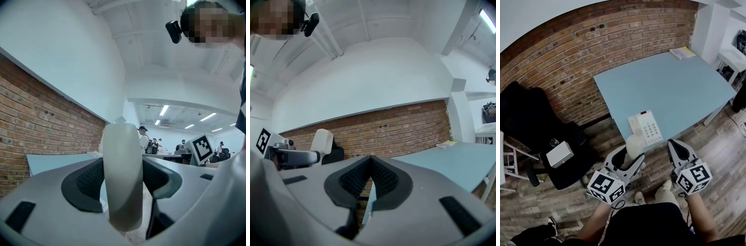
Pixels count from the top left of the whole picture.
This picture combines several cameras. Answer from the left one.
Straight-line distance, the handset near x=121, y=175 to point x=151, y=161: 0.038 meters.
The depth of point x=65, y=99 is 0.688 meters.
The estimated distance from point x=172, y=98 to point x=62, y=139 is 2.095 meters.
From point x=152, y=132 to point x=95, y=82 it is 5.988 meters.
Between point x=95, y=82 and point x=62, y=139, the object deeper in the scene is point x=95, y=82.
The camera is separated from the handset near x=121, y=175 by 0.072 meters.
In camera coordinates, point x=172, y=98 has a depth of 1.398 meters.
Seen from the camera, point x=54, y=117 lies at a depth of 0.590 meters.
